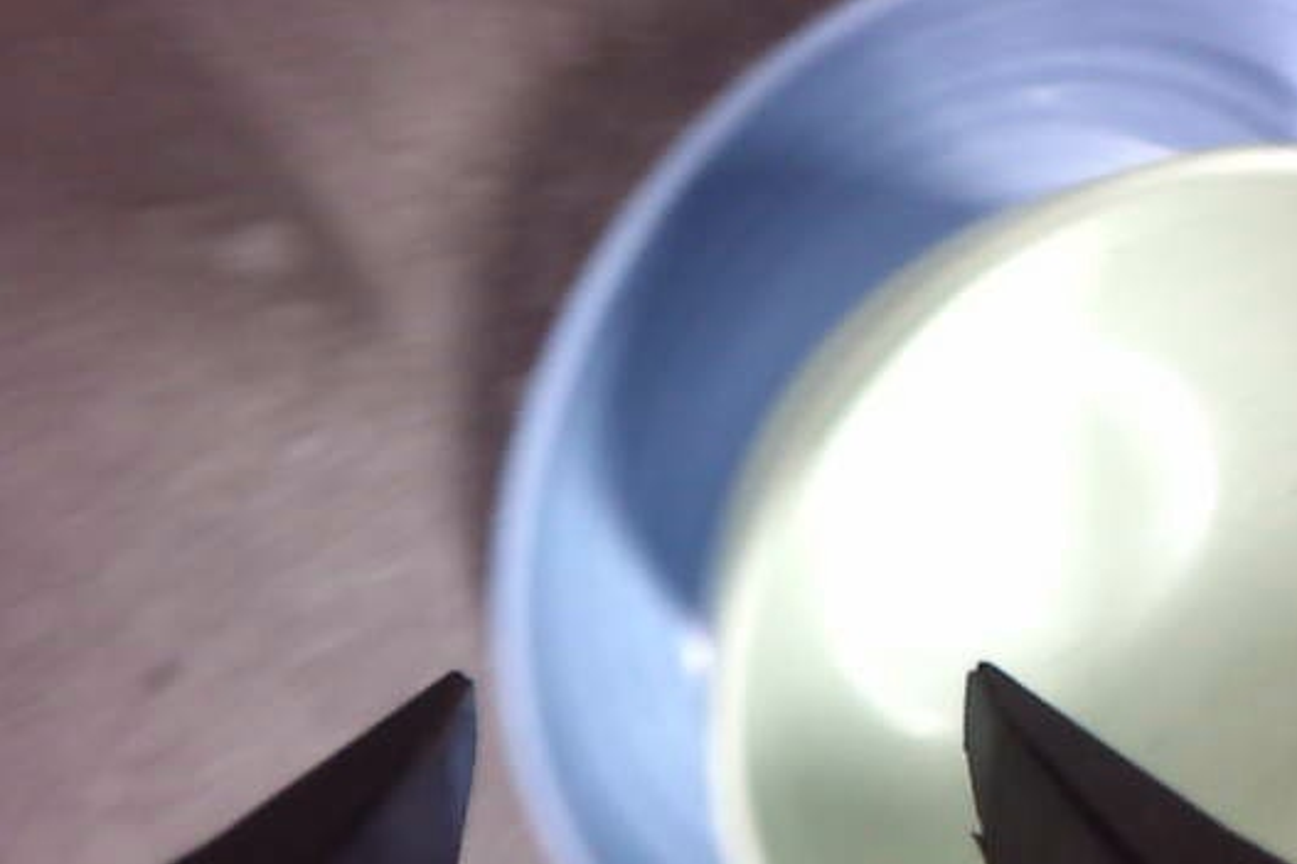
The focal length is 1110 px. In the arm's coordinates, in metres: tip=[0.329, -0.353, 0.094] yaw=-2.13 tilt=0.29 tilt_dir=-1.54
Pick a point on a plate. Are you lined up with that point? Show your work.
Plate: pixel (660, 456)
Where the gripper would land: (717, 672)
Gap right in the picture ~ 0.003 m
Gap up in the picture ~ 0.015 m
Picture right, in the arm's axes = (cos(yaw), sin(yaw)) = (cos(-2.13), sin(-2.13)) = (-0.531, -0.848)
Picture up, in the arm's axes = (-sin(yaw), cos(yaw)) = (0.848, -0.531)
Move = gap right * picture right + gap up * picture up = 0.003 * (-0.531, -0.848) + 0.015 * (0.848, -0.531) = (0.011, -0.011) m
New position = tip + move = (0.329, -0.353) + (0.011, -0.011) = (0.340, -0.364) m
Distance to move = sqrt(0.011**2 + (-0.011)**2) = 0.016 m
Lined up (within 0.02 m)? 0.016 < 0.02, so yes
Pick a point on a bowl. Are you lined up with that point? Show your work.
Bowl: pixel (1125, 582)
Where the gripper would land: (717, 672)
Gap right in the picture ~ 0.091 m
Gap up in the picture ~ -0.016 m (measured parallel to the ground, though from here the point appears above the landing spot)
Picture right, in the arm's axes = (cos(yaw), sin(yaw)) = (cos(-2.13), sin(-2.13)) = (-0.531, -0.848)
Picture up, in the arm's axes = (-sin(yaw), cos(yaw)) = (0.848, -0.531)
Move = gap right * picture right + gap up * picture up = 0.091 * (-0.531, -0.848) + (-0.016) * (0.848, -0.531) = (-0.062, -0.069) m
New position = tip + move = (0.329, -0.353) + (-0.062, -0.069) = (0.267, -0.422) m
Distance to move = sqrt((-0.062)**2 + (-0.069)**2) = 0.093 m
Lined up (within 0.02 m)? 0.093 >= 0.02, so no
